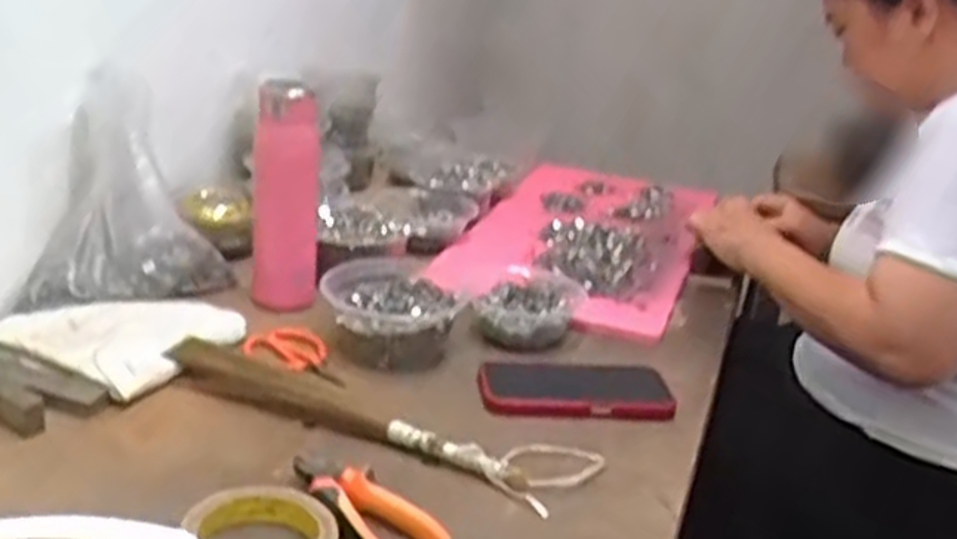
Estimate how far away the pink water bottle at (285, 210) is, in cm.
99.8
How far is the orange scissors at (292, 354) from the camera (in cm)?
91.8
